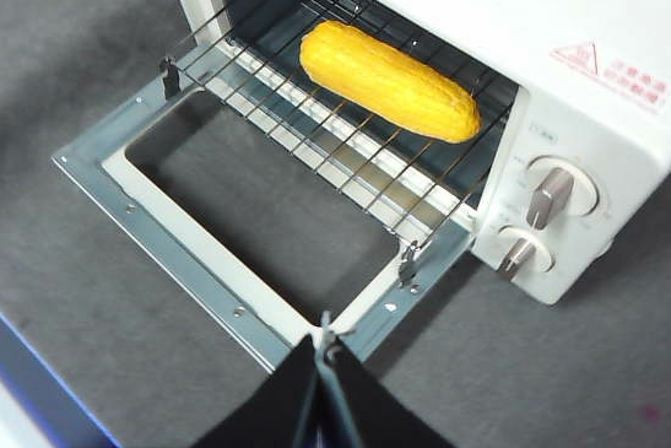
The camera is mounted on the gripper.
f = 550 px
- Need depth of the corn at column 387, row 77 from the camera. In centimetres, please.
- Estimated at 35.6 centimetres.
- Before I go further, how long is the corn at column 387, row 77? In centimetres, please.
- Looks like 13.3 centimetres.
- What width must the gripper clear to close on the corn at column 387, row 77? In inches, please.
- 1.6 inches wide.
